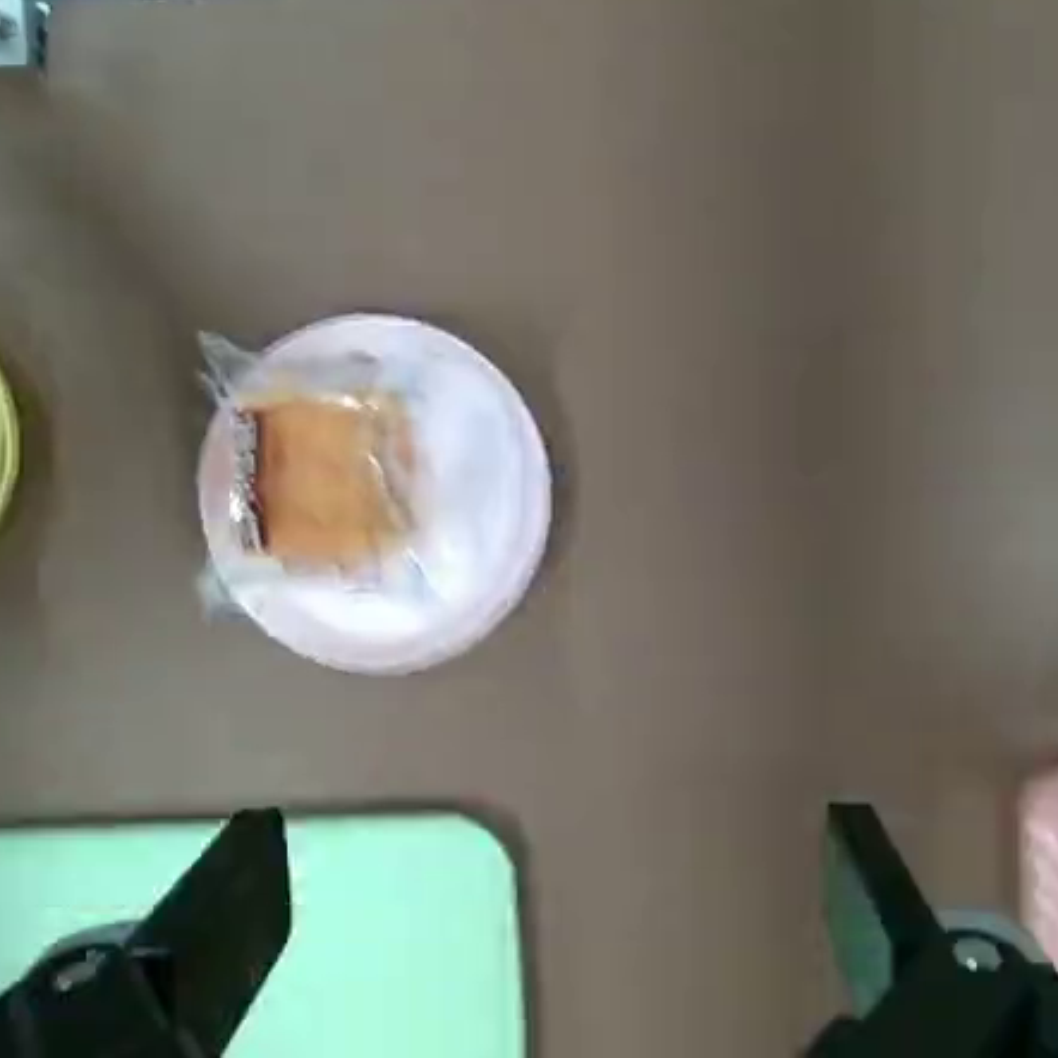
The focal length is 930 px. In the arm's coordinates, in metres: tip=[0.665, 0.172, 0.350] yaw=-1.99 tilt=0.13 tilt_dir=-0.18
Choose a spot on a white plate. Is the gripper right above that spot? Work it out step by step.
White plate: at (482, 568)
Spot straight below the gripper: (622, 598)
Gap right in the picture ≈ -0.074 m
Gap up in the picture ≈ 0.016 m
Picture right, in the arm's axes = (cos(yaw), sin(yaw)) = (cos(-1.99), sin(-1.99)) = (-0.407, -0.913)
Picture up, in the arm's axes = (-sin(yaw), cos(yaw)) = (0.913, -0.407)
Move = gap right × picture right + gap up × picture up = -0.074 × (-0.407, -0.913) + 0.016 × (0.913, -0.407) = (0.045, 0.061) m
New position = tip + move = (0.665, 0.172) + (0.045, 0.061) = (0.710, 0.233) m
Distance to move = √(0.045² + 0.061²) = 0.076 m
Lined up (within 0.02 m)? 0.076 ≥ 0.02, so no
